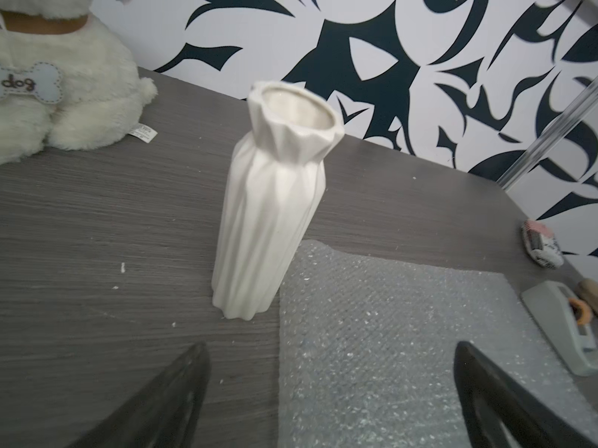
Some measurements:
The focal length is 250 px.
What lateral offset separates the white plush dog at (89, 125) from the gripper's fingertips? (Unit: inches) left 9.8
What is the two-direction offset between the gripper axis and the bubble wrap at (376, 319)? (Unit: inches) right 2.3, down 5.2
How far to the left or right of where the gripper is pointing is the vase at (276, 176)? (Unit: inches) left 1.0
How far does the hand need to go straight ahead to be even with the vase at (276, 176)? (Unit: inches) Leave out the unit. 2.8
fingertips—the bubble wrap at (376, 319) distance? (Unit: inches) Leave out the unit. 7.9
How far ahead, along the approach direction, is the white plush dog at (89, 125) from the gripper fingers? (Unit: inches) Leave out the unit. 8.6
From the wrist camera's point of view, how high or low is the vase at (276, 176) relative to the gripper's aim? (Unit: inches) up 1.8
